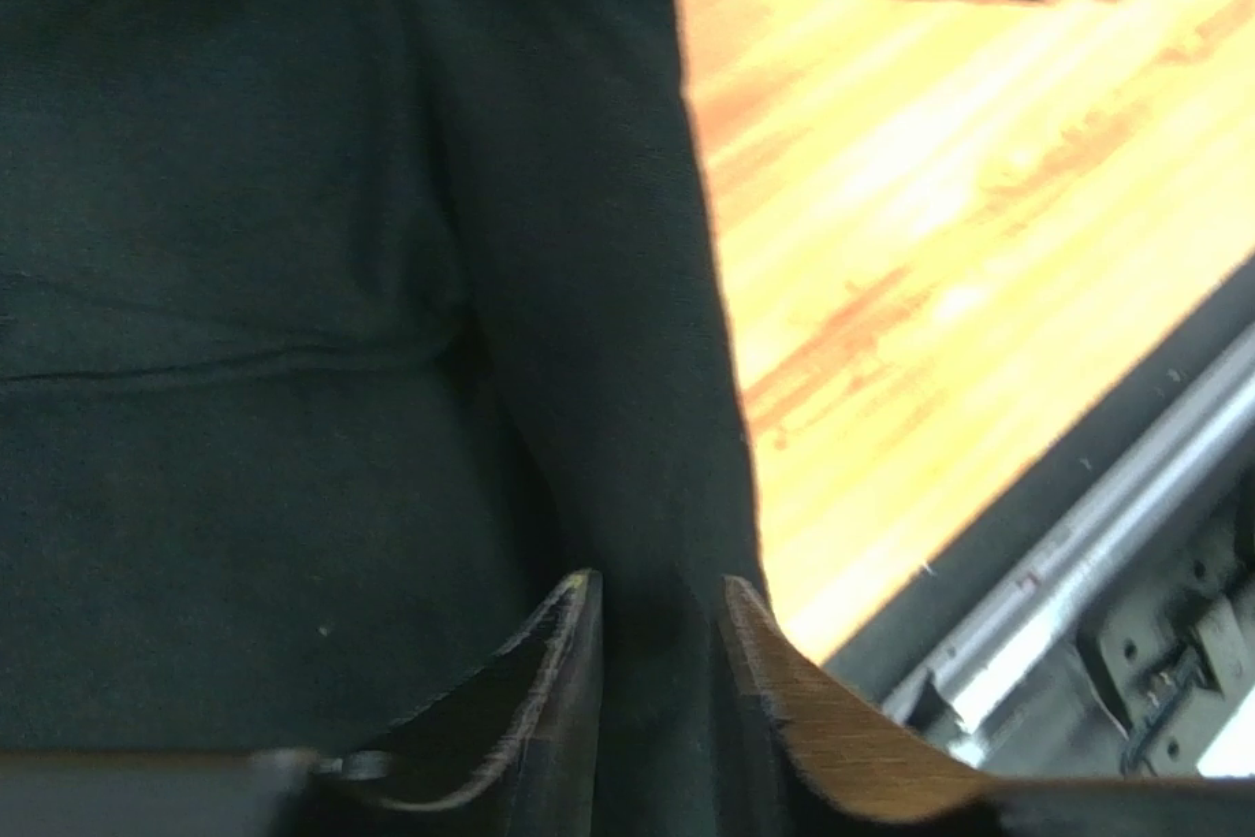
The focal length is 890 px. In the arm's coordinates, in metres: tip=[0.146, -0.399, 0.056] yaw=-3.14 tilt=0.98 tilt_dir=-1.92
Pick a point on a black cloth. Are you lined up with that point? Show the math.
Black cloth: at (256, 363)
Where the gripper would land if lowered vertically: (559, 581)
Offset right in the picture: about -0.061 m
Offset up in the picture: about 0.041 m
Picture right, in the arm's axes = (cos(yaw), sin(yaw)) = (cos(-3.14), sin(-3.14)) = (-1.000, -0.002)
Picture up, in the arm's axes = (-sin(yaw), cos(yaw)) = (0.002, -1.000)
Move = offset right * picture right + offset up * picture up = -0.061 * (-1.000, -0.002) + 0.041 * (0.002, -1.000) = (0.061, -0.041) m
Goal = tip + move = (0.146, -0.399) + (0.061, -0.041) = (0.207, -0.440) m
Length of the move = sqrt(0.061^2 + (-0.041)^2) = 0.073 m
Lined up (within 0.02 m)? 0.073 >= 0.02, so no
